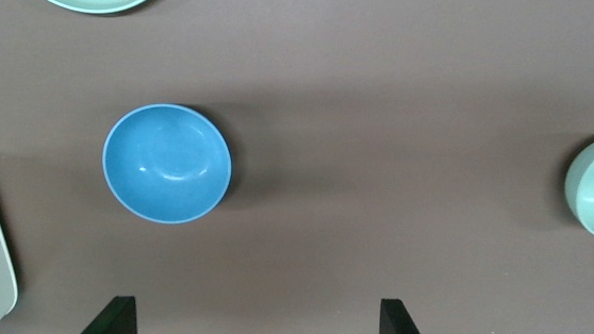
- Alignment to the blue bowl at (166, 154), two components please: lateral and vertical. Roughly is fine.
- Needs 5 inches left and 1 inch up to point at the blue bowl at (166, 154).
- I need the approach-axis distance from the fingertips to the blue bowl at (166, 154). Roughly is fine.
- 12 inches in the pointing direction.
